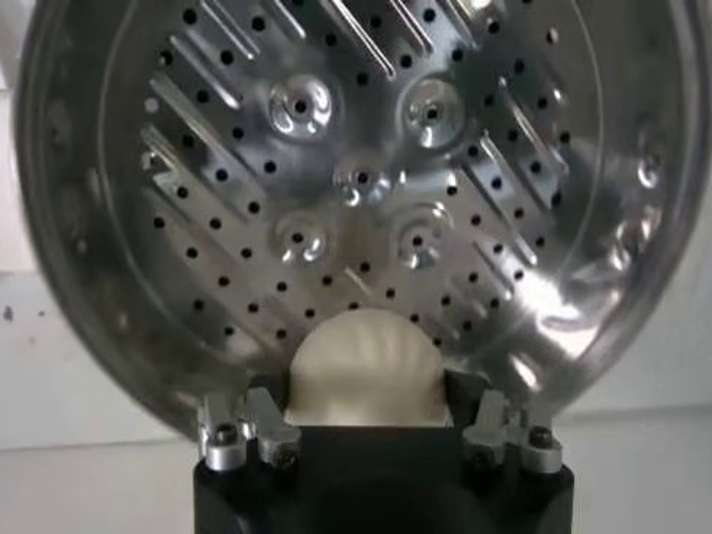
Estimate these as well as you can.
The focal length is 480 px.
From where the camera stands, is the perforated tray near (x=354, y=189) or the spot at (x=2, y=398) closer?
perforated tray near (x=354, y=189)
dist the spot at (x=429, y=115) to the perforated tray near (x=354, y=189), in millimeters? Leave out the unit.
58
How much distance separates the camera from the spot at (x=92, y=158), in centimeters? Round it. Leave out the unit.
23
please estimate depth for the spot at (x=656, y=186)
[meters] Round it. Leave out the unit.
0.24
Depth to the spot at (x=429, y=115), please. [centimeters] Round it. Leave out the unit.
26
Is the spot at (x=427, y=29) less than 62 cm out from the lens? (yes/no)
yes
